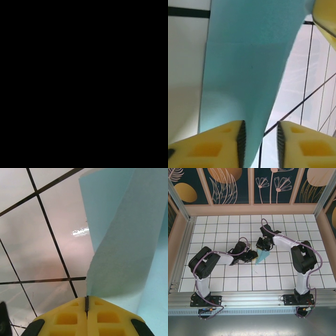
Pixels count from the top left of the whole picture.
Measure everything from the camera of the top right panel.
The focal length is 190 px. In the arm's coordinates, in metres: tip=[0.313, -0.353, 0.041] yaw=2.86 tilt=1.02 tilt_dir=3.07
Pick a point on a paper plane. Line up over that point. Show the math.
Paper plane: at (250, 41)
Where the gripper would land: (216, 111)
Gap right in the image ≈ 0.031 m
Gap up in the image ≈ 0.037 m
Image right, in the arm's axes = (cos(yaw), sin(yaw)) = (cos(2.86), sin(2.86)) = (-0.961, 0.278)
Image up, in the arm's axes = (-sin(yaw), cos(yaw)) = (-0.278, -0.961)
Move = gap right * image right + gap up * image up = 0.031 * (-0.961, 0.278) + 0.037 * (-0.278, -0.961) = (-0.040, -0.027) m
Goal = tip + move = (0.313, -0.353) + (-0.040, -0.027) = (0.273, -0.380) m
Length of the move = sqrt((-0.040)^2 + (-0.027)^2) = 0.048 m
Lined up already (within 0.02 m)? 0.048 >= 0.02, so no
